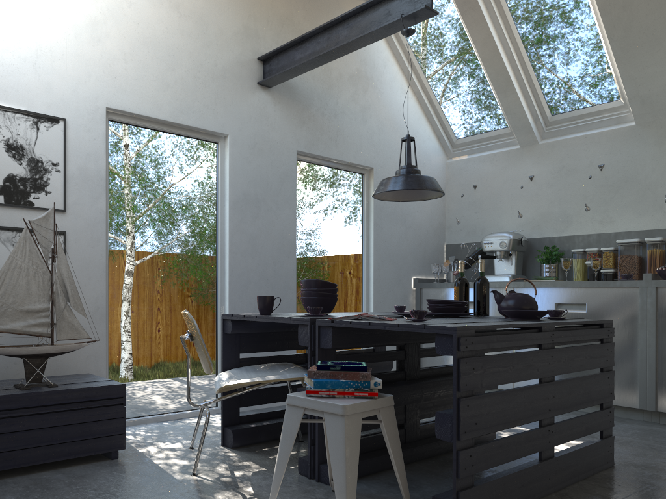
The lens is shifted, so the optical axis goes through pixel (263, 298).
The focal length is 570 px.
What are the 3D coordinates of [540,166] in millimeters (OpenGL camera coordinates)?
(2609, 1230, -5324)

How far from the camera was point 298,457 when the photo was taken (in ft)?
10.5

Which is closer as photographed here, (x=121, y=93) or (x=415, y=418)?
(x=415, y=418)

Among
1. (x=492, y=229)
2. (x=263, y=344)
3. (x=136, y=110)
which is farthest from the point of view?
(x=492, y=229)

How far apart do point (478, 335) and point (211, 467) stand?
152 cm

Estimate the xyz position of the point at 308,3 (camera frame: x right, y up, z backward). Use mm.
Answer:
(417, 2510, -4845)

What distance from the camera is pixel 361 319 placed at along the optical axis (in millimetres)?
2750

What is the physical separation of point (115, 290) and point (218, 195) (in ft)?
3.63

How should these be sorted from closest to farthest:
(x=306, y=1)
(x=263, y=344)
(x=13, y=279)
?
(x=13, y=279), (x=263, y=344), (x=306, y=1)

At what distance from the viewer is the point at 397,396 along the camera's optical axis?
2981 millimetres

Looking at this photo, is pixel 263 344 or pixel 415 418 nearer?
pixel 415 418

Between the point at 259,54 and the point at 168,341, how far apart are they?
7.80 ft

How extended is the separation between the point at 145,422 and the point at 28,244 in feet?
5.12

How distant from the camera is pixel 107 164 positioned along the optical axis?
12.4ft

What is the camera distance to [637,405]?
13.9 feet

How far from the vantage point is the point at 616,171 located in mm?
4820

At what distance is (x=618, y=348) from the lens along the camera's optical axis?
4.32 m

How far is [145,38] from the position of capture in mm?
3894

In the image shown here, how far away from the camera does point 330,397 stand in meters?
2.29

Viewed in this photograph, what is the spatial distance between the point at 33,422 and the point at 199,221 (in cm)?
200

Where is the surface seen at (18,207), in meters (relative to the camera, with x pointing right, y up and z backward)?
(-1.45, 0.54, -3.38)

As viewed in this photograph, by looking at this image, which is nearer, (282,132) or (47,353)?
(47,353)

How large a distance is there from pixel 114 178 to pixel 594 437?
3596 millimetres
